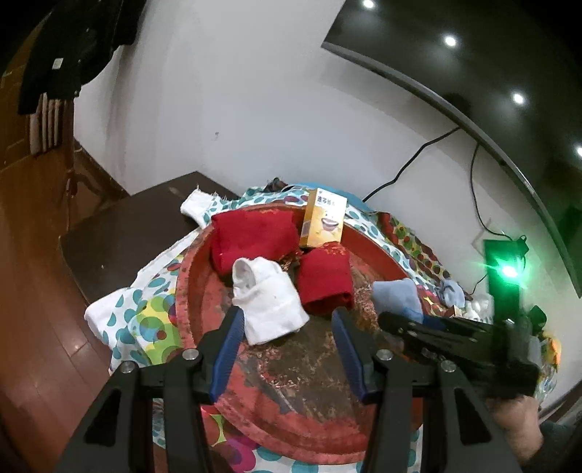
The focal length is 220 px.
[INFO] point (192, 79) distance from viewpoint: 495 mm
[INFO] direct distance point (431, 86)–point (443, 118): 113 mm
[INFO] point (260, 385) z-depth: 162 mm
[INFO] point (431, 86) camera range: 231 mm
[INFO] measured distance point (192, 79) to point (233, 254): 640 mm
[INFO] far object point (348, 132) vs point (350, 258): Point (348, 132)
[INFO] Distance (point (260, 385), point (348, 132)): 478 mm
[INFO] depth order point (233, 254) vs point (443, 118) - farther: Point (443, 118)
